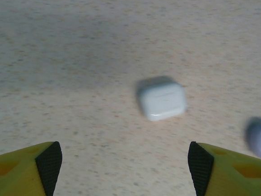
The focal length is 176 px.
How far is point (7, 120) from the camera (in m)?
0.203
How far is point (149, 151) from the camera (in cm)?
22.4
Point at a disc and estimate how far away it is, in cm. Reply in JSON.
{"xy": [258, 136], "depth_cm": 23.8}
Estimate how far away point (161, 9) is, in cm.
26.3
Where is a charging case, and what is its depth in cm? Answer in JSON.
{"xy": [161, 98], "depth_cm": 21.8}
